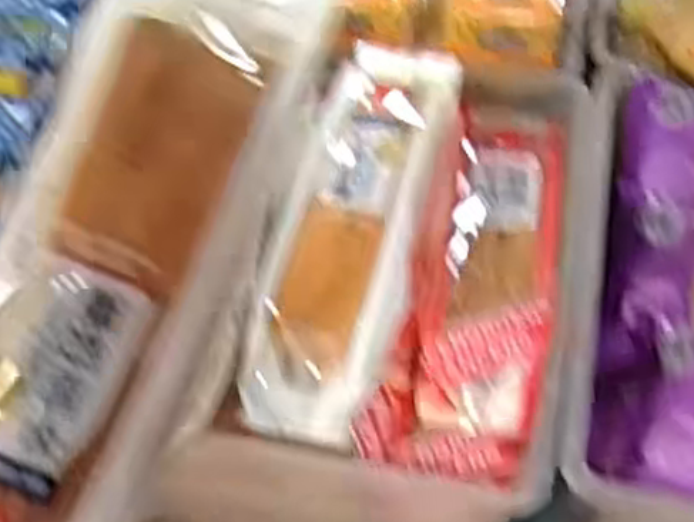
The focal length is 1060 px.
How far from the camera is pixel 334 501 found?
24.28 inches

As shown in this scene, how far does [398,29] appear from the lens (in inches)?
27.12

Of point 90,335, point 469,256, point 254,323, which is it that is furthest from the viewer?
point 469,256

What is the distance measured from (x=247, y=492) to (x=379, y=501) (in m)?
0.078

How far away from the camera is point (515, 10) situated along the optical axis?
66.0 centimetres

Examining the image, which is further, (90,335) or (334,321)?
(334,321)

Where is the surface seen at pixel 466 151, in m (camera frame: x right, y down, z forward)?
(0.072, -0.066, 0.651)

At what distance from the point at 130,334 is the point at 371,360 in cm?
25.8

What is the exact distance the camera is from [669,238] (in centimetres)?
57.0

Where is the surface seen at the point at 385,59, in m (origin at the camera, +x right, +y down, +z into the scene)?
(0.023, -0.120, 0.649)

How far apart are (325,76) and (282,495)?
0.248m

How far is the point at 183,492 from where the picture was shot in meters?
0.607

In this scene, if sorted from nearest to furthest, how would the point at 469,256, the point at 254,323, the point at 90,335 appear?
the point at 90,335
the point at 254,323
the point at 469,256

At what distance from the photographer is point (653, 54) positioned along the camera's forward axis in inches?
26.00

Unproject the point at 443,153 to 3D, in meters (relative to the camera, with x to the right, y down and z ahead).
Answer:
(0.057, -0.063, 0.634)

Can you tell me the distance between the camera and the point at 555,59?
2.192 feet

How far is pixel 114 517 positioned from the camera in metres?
0.297

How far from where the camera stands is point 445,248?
60.9 cm

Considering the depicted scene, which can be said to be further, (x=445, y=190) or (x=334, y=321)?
(x=445, y=190)

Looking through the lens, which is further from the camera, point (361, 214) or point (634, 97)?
point (634, 97)

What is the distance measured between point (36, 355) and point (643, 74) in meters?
0.468

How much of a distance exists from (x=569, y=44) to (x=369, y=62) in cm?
13.2

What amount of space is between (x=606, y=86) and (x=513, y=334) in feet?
0.603
